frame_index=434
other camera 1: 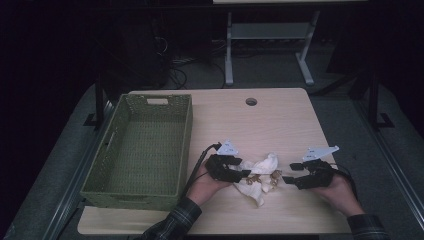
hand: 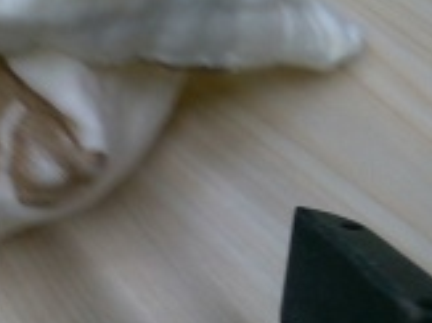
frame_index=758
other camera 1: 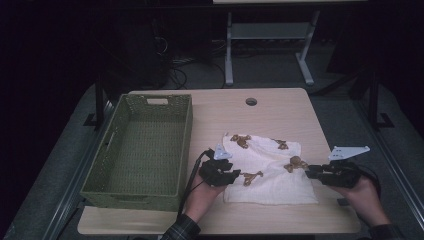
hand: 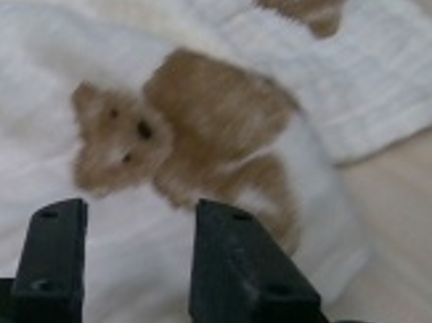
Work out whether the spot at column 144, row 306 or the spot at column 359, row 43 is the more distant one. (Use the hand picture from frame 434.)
The spot at column 359, row 43, by depth.

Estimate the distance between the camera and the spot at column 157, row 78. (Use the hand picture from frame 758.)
Estimated at 15.7 cm.

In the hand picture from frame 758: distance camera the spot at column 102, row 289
Somewhere near 14.6 cm.

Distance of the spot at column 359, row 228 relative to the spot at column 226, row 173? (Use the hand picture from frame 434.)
I get 5.6 cm.

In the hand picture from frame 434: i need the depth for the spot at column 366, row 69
It's roughly 16.5 cm from the lens.

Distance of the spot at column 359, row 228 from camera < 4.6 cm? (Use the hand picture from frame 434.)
no

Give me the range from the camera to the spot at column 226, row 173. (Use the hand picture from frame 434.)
The spot at column 226, row 173 sits about 14.5 cm away.

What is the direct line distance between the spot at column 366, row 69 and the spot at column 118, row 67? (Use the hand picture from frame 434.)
Looks like 7.1 cm.

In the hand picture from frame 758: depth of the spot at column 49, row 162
Roughly 16.5 cm.

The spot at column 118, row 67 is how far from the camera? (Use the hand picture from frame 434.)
I'd estimate 12.6 cm.

